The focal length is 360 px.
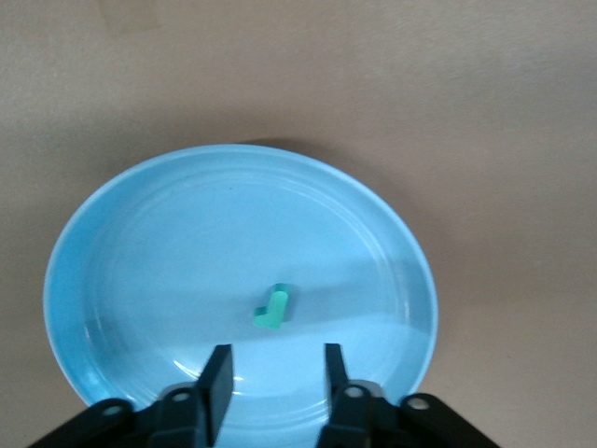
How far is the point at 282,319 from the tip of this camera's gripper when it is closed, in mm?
42

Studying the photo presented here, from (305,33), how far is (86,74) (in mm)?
100

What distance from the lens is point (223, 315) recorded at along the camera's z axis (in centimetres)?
20.3

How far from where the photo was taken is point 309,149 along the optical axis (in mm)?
176

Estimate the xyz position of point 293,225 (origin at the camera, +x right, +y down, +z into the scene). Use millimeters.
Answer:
(-4, -1, 184)

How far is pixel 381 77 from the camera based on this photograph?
16.5 centimetres

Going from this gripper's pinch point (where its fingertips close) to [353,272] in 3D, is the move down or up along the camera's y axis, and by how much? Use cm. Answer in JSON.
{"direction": "up", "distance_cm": 3.9}

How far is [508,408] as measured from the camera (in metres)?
0.242

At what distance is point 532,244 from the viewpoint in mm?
198

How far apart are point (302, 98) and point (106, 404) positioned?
0.463ft

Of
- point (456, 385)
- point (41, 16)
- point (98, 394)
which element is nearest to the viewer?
point (41, 16)

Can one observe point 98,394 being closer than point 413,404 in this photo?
No

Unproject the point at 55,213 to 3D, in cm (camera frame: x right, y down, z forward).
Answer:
(-12.7, -0.8, 18.5)

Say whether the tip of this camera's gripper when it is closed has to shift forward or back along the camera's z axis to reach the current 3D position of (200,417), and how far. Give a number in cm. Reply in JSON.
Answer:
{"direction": "back", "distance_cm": 5.8}

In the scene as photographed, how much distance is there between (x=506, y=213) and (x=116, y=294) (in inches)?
8.42

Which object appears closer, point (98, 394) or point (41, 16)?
point (41, 16)

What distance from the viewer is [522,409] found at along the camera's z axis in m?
0.242

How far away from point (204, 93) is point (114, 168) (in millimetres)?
59

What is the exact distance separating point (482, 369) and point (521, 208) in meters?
0.108

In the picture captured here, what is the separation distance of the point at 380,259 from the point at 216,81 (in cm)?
11.7

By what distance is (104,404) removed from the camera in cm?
10.7

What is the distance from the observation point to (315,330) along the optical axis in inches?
8.16

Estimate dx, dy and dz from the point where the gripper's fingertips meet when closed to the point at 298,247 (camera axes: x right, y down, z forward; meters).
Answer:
(0.009, -0.052, 0.025)

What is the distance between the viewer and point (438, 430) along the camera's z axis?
0.096 meters

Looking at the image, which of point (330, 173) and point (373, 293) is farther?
point (373, 293)

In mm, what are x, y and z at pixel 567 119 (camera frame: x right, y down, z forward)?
(129, -53, 174)

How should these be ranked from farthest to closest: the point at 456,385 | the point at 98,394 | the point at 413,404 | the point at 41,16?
the point at 456,385
the point at 98,394
the point at 41,16
the point at 413,404
